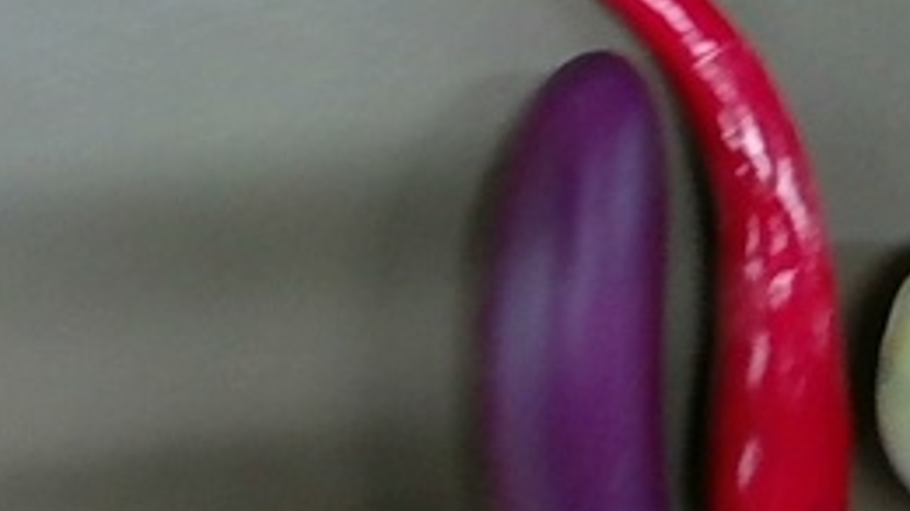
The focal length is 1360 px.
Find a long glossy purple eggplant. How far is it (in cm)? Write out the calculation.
Position in the image: (582, 204)
Opposite edges: (489, 477), (670, 468)
Size in pixels = sqrt((670 - 489)^2 + (477 - 468)^2) = 181 px
True size ≈ 3.9 cm
Depth = focal length * true size / size in pixels = 1360 * 3.9 / 181 = 29.3 cm
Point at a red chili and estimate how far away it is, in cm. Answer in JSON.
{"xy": [785, 432], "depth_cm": 29.6}
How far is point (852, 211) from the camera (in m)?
0.319
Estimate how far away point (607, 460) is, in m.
0.287
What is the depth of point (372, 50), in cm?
30.9
